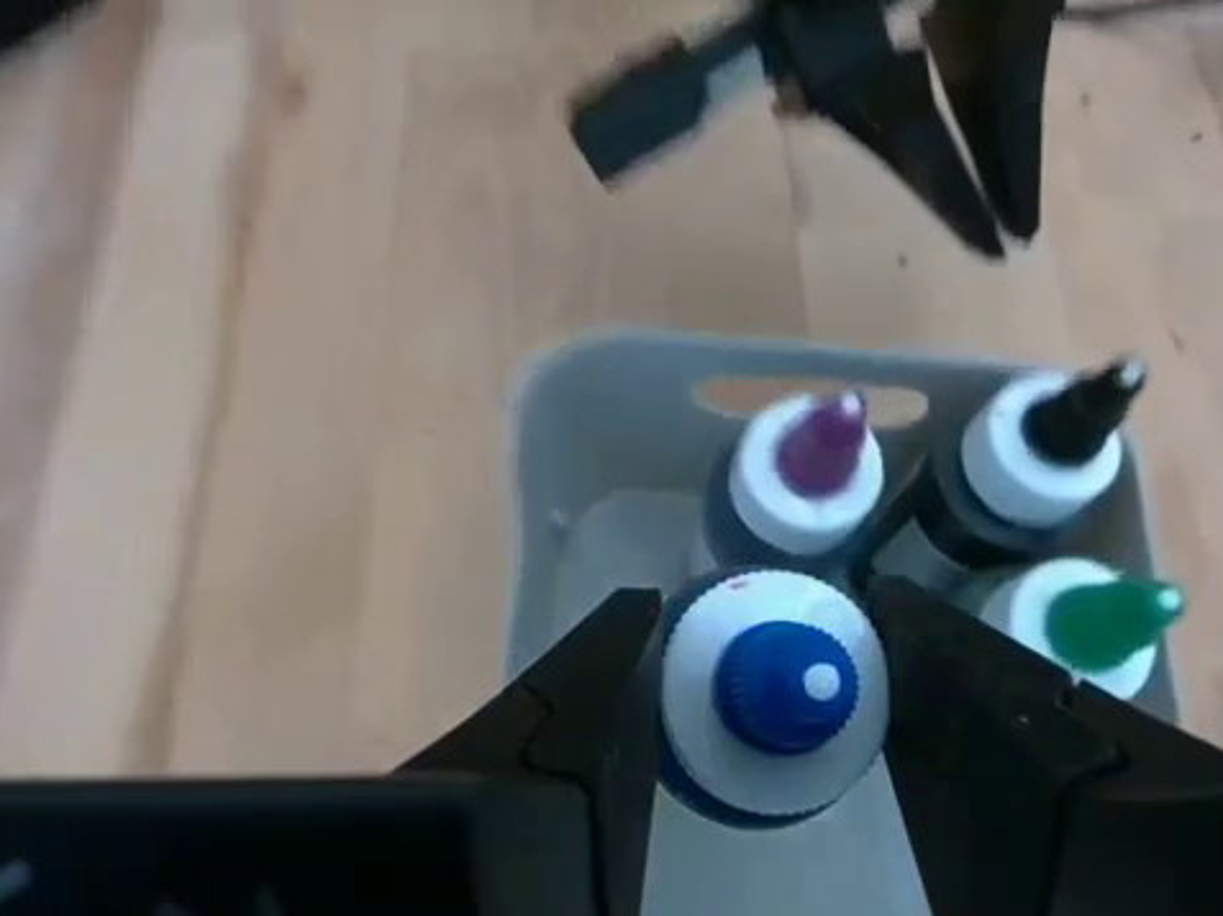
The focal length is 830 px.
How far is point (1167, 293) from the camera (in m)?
0.298
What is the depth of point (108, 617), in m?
0.229
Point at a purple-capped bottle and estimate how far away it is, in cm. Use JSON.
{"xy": [793, 491], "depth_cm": 15.5}
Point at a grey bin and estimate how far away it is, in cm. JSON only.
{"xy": [621, 440], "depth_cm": 22.2}
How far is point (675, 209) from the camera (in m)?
0.295
